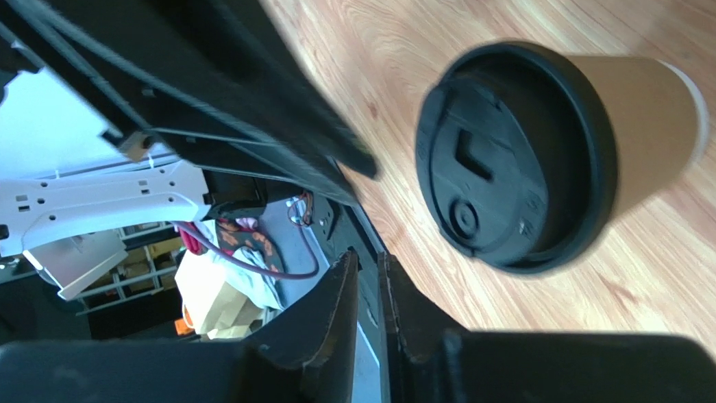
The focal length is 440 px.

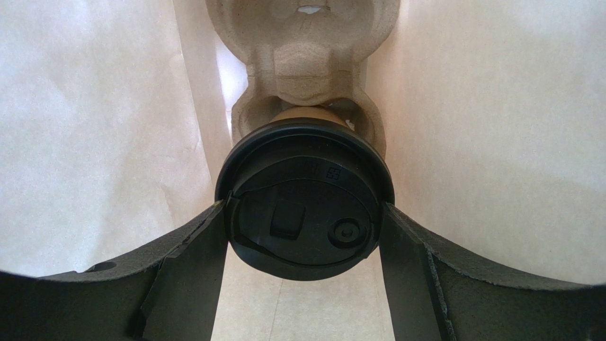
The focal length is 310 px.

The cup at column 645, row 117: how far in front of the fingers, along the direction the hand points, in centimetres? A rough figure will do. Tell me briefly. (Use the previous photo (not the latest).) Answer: 4 cm or so.
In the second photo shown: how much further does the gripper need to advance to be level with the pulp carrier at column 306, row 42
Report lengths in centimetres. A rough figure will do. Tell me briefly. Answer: About 9 cm along the axis.
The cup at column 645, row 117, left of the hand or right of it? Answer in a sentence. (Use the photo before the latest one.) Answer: I'm going with right.
